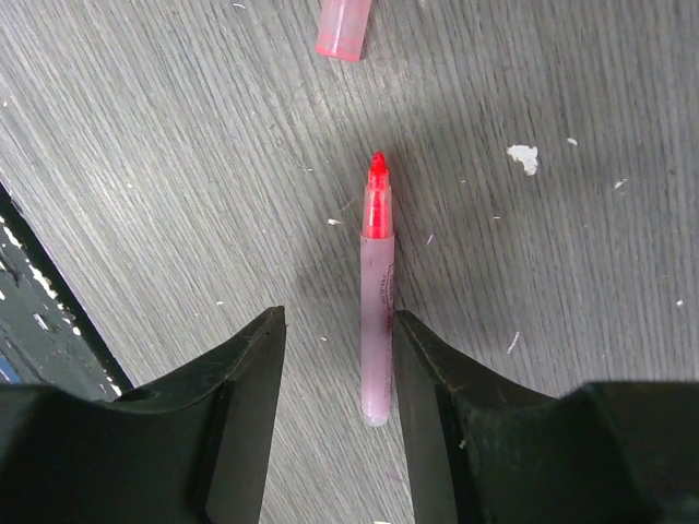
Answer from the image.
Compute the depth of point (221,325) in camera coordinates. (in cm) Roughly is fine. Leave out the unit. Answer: 18
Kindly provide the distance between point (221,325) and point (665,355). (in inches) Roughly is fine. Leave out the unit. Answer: 6
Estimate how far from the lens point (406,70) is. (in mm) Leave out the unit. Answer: 121
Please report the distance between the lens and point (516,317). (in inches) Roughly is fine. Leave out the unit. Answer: 6
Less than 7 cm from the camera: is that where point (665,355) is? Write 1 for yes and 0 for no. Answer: 0
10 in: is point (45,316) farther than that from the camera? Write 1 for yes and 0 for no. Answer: 0
